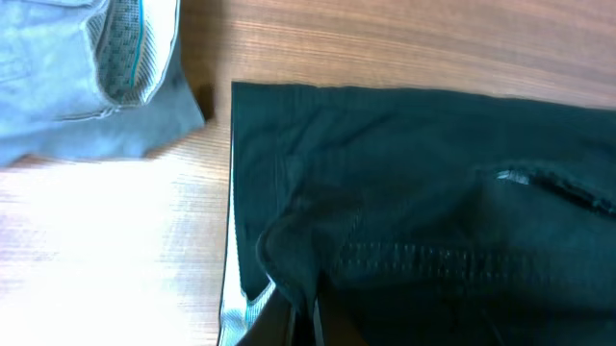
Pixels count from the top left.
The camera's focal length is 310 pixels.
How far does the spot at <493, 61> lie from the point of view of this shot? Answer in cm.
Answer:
29.8
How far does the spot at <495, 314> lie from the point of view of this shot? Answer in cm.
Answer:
25.8
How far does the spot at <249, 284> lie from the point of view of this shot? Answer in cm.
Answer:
24.6
